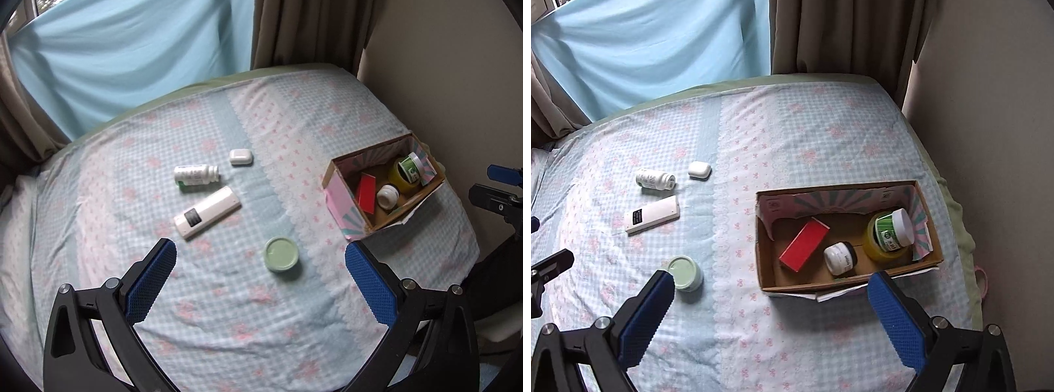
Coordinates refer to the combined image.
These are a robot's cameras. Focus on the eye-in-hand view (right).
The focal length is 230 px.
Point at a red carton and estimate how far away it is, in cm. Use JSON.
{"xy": [804, 246], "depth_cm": 40.3}
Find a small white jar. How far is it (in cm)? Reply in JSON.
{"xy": [840, 259], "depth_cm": 37.3}
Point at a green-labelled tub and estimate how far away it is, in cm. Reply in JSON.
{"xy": [892, 237], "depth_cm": 35.2}
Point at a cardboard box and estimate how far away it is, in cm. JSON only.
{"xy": [765, 270], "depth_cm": 36.9}
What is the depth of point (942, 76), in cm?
51.3
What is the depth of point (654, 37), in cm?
69.7
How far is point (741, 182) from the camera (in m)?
0.534
